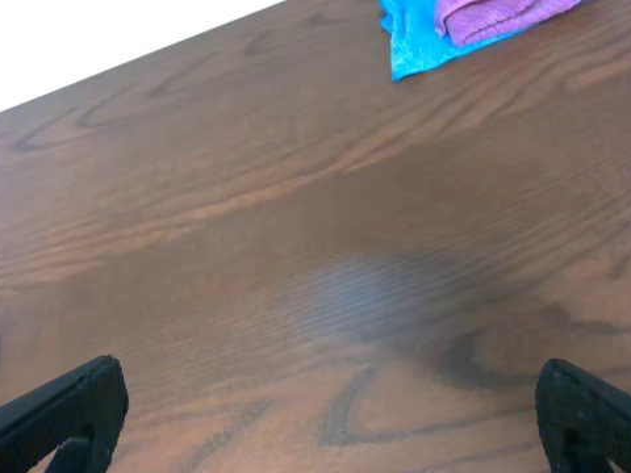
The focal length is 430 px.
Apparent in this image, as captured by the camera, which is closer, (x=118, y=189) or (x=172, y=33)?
(x=118, y=189)

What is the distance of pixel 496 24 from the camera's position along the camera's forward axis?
427 mm

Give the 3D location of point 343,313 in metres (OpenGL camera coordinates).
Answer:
(0.022, -0.059, -0.326)

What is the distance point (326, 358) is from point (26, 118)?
561mm

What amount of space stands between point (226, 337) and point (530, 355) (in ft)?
0.726

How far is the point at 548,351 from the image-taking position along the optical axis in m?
0.275

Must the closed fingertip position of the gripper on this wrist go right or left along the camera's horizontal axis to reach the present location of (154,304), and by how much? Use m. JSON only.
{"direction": "left", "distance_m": 0.142}

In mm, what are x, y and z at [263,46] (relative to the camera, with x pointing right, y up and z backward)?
(-66, 245, -548)

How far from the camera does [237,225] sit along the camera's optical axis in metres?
0.399

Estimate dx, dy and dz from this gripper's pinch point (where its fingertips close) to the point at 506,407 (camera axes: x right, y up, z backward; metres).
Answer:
(0.118, -0.073, -0.169)

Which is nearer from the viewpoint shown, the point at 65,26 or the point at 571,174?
the point at 571,174

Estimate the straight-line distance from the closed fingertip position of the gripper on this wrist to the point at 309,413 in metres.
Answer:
0.217

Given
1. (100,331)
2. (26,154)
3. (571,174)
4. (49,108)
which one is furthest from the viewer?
(49,108)

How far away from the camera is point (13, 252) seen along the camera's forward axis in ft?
1.495

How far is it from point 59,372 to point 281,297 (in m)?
0.200

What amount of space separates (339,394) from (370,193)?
173 mm

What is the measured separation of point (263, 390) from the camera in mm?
310

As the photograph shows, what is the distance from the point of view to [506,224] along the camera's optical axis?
0.331m

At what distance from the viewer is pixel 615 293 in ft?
0.928

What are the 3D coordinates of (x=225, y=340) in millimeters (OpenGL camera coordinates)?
(-71, -83, -340)

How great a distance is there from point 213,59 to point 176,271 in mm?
316

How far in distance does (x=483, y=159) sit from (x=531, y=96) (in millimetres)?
89

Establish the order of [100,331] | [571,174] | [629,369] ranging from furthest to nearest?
1. [100,331]
2. [571,174]
3. [629,369]

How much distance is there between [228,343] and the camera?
33.7cm

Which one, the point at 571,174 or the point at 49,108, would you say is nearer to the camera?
the point at 571,174

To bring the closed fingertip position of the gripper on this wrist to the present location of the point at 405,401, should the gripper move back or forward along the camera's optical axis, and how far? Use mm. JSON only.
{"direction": "forward", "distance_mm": 187}

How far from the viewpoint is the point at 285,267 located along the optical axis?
0.361 m
